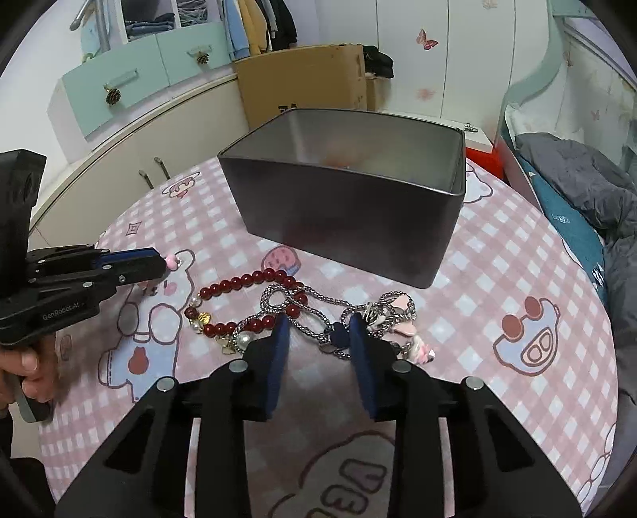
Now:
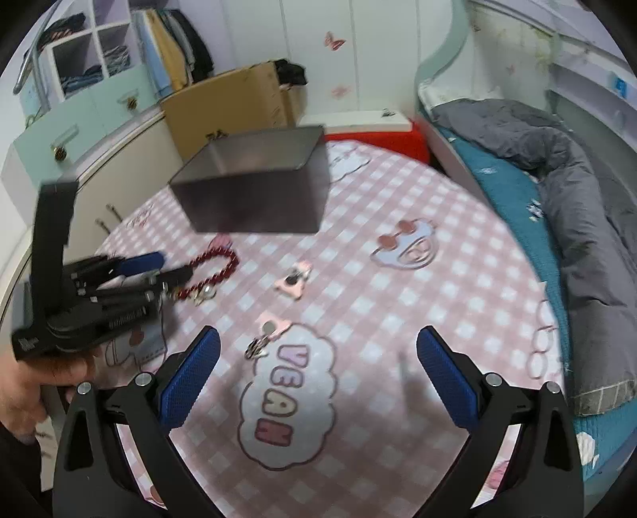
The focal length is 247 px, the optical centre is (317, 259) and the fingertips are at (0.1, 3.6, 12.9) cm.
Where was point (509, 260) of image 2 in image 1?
[606, 373]
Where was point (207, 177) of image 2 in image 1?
[276, 160]
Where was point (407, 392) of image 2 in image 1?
out of view
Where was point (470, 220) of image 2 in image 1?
[587, 312]
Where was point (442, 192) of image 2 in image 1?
[564, 263]
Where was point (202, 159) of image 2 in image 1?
[275, 133]
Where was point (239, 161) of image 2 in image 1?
[328, 146]
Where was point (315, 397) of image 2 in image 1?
out of view
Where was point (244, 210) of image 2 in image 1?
[328, 221]
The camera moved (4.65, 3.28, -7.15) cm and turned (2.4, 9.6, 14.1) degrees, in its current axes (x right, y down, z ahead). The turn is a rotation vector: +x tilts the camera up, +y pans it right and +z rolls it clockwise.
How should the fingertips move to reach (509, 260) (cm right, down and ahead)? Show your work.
Same point in image 1: (606, 373)
Lens distortion: too large to triangulate
Depth by eye ~ 16.7 cm
Right of the camera ~ 16.7 cm
Down from the camera ~ 0.1 cm
From the fingertips = (right, down, depth) - fingertips = (16.7, 0.1, 16.7) - (0.1, 3.6, 12.9) = (16.6, -3.5, 3.8) cm
Between the fingers? no
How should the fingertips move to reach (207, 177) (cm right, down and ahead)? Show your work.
Same point in image 1: (276, 160)
Lens distortion: too large to triangulate
Depth by eye ~ 18.5 cm
Right of the camera ~ -9.3 cm
Down from the camera ~ -6.9 cm
From the fingertips = (right, down, depth) - fingertips = (-9.3, -6.9, 18.5) - (0.1, 3.6, 12.9) = (-9.4, -10.5, 5.6) cm
Between the fingers? no
